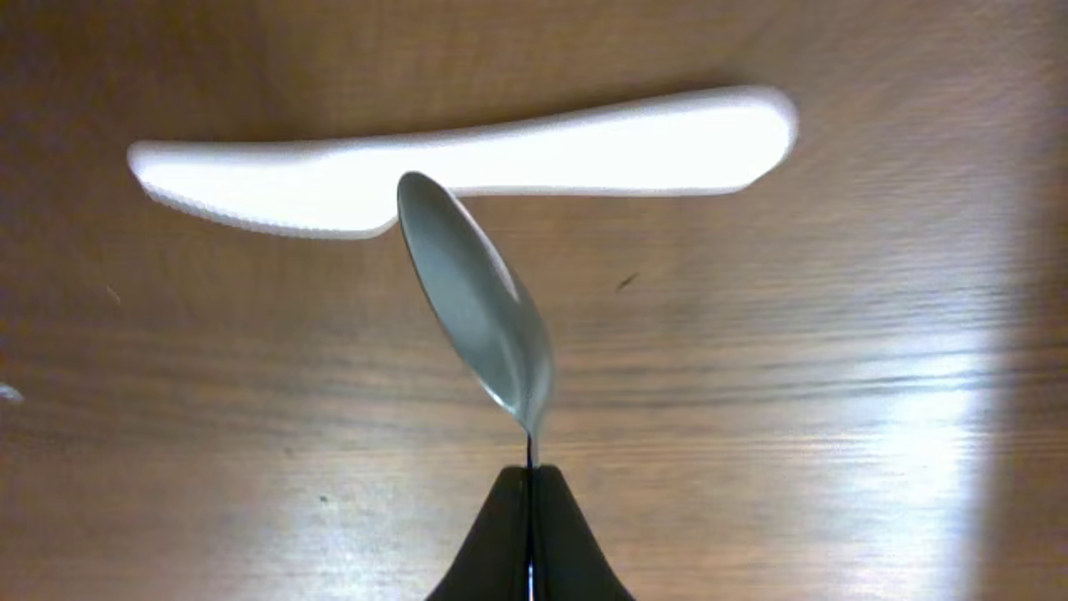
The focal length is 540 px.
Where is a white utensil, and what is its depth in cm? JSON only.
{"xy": [685, 144], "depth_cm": 14.1}
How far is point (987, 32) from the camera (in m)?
0.13
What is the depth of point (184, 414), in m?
0.18
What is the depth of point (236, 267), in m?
0.16
